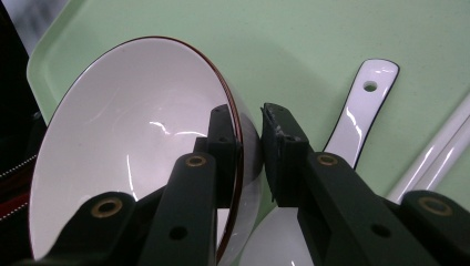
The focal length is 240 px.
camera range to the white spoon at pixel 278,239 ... 12.1 centimetres.
